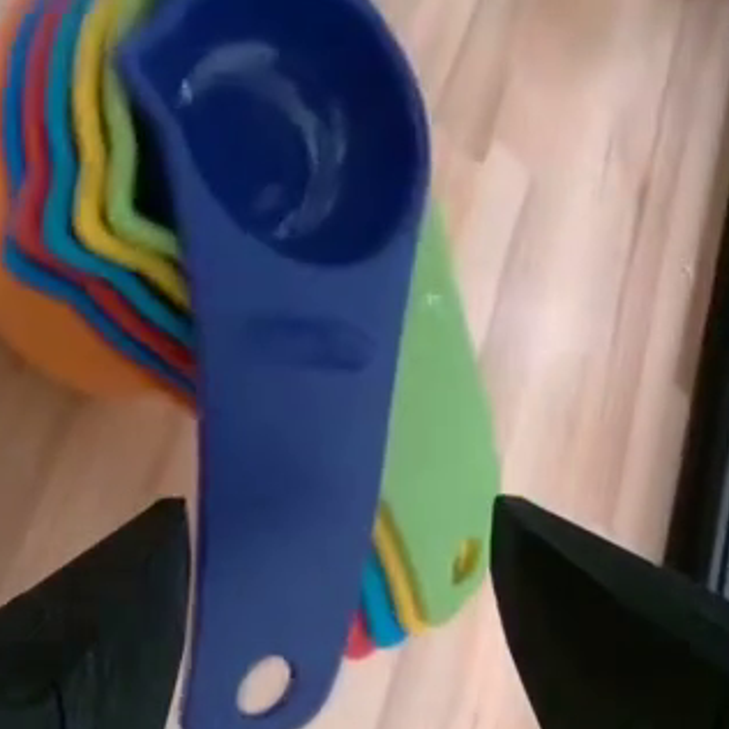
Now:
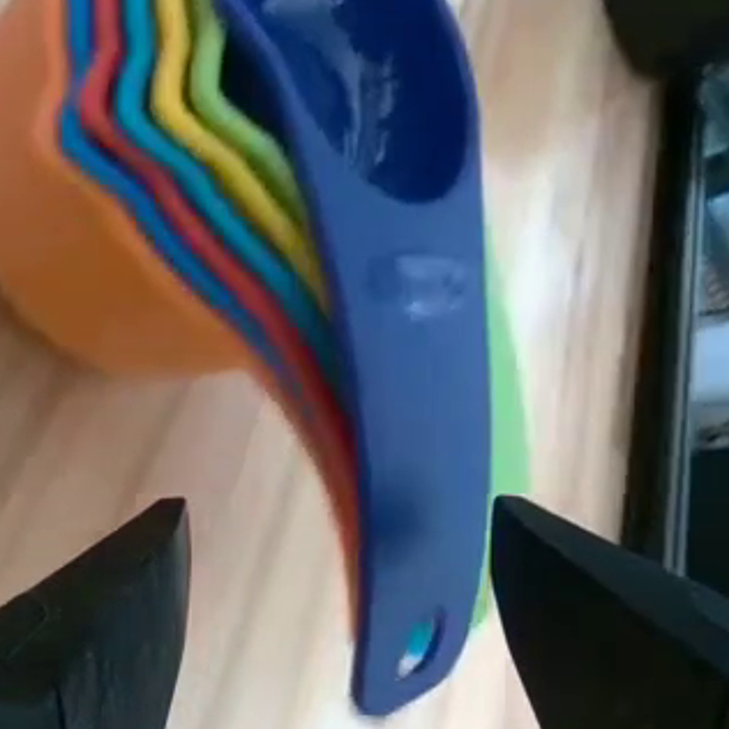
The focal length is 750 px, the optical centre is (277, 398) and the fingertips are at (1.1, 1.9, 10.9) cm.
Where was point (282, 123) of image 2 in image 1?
[182, 225]
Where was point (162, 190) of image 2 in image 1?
[100, 295]
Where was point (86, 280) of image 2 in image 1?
[62, 347]
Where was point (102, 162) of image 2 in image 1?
[47, 275]
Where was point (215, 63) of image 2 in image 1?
[128, 175]
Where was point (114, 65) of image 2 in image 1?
[46, 194]
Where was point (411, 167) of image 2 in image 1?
[352, 221]
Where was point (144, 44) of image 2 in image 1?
[65, 167]
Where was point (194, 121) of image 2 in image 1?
[110, 234]
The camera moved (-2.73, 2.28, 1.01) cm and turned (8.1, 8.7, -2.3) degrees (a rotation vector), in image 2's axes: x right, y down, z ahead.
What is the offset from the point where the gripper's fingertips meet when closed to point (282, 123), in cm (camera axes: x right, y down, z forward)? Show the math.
Same point in image 1: (182, 225)
Lens distortion: small
With the camera's turn undone = (182, 225) rotated by (-8.1, -8.7, 2.3) degrees = (72, 325)
Parallax in x = 72 - 282 = -210 px
Pixels from centre = 72 - 277 = -205 px
Depth = (focal length * move right - pixels from centre * move ahead) / parallax = (750 * (-2.73) - (-205) * 1.01) / (-210) = (-2047.5 - (-207.05)) / (-210) = -1840.45 / (-210) = 8.8 cm
Right of the camera = (x - centre x) * depth / focal length = (282 - 277) * 8.8 / 750 = 0.1 cm
Down from the camera = (y - centre y) * depth / focal length = (123 - 398) * 8.8 / 750 = -3.2 cm
From the fingertips = (right, down, depth) - fingertips = (0.1, -3.2, 8.8) - (1.1, 1.9, 10.9) = (-1.0, -5.1, -2.1) cm
Between the fingers? no
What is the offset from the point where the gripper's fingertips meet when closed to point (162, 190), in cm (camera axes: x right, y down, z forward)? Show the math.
Same point in image 1: (100, 295)
Lens distortion: small
With the camera's turn undone = (100, 295) rotated by (-8.1, -8.7, 2.3) degrees = (-21, 390)
Parallax in y = 390 - 190 = 200 px
Pixels from centre = 390 - 398 = -8 px
Depth = (focal length * move down - pixels from centre * move ahead) / parallax = (750 * 2.28 - (-8) * 1.01) / 200 = (1710 - (-8.08)) / 200 = 1718.08 / 200 = 8.6 cm
Right of the camera = (x - centre x) * depth / focal length = (162 - 277) * 8.6 / 750 = -1.3 cm
Down from the camera = (y - centre y) * depth / focal length = (190 - 398) * 8.6 / 750 = -2.4 cm
From the fingertips = (right, down, depth) - fingertips = (-1.3, -2.4, 8.6) - (1.1, 1.9, 10.9) = (-2.4, -4.3, -2.3) cm
Between the fingers? no
